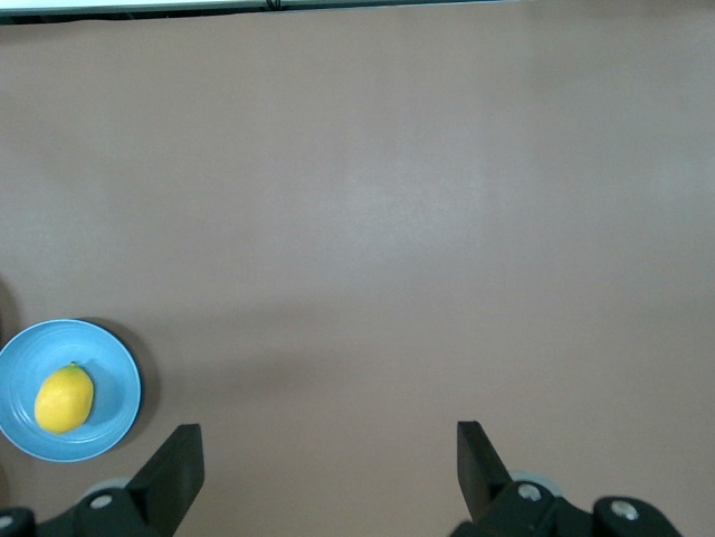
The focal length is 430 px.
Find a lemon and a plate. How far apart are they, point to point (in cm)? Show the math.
Lemon: pixel (63, 398), depth ~ 55.9 cm
Plate: pixel (115, 370), depth ~ 61.3 cm
Gap in the image plane ~ 4.5 cm
Depth gap = 61.3 - 55.9 = 5.4 cm
Total distance = sqrt(gap in the image plane**2 + depth gap**2) = sqrt(4.5**2 + 5.4**2) = 7.0 cm
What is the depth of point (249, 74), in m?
0.606
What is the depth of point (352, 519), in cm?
64.4
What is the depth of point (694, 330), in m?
0.656
